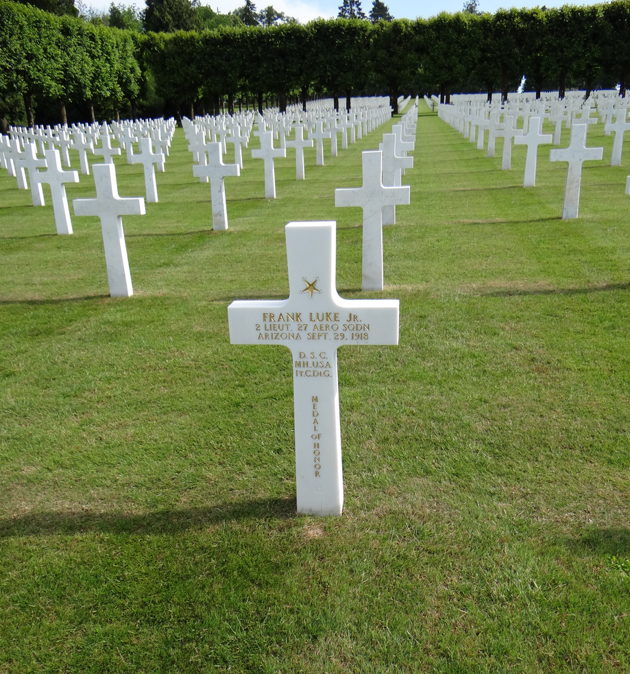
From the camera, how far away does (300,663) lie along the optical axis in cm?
229

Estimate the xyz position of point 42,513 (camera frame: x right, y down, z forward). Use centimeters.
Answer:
(-144, 93, 323)

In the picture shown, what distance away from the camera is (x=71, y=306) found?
6.59m

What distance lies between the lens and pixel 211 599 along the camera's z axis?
2604 mm

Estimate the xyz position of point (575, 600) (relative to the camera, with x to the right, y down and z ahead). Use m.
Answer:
(1.07, 1.08, 2.50)

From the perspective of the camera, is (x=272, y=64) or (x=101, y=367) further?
(x=272, y=64)

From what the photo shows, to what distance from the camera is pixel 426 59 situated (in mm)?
46688

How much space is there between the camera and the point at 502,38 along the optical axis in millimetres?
43688

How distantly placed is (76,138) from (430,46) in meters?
35.9

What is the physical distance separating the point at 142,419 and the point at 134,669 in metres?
2.03

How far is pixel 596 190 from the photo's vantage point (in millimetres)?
11883

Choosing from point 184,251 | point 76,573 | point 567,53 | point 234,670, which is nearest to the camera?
point 234,670

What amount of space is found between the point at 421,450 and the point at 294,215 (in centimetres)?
809

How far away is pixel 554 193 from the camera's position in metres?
12.0

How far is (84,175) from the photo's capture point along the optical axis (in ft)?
62.3

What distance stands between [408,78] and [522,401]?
4883cm

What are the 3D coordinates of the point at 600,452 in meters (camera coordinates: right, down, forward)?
(1.64, 0.66, 3.50)

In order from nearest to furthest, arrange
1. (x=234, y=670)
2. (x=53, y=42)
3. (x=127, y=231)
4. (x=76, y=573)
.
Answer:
1. (x=234, y=670)
2. (x=76, y=573)
3. (x=127, y=231)
4. (x=53, y=42)

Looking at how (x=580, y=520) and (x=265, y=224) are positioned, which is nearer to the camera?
(x=580, y=520)

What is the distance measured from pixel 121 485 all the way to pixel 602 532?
8.26 feet

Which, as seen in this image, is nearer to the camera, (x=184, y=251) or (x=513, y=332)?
(x=513, y=332)

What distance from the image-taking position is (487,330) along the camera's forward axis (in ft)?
17.5

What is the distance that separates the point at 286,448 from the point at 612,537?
1.82 m
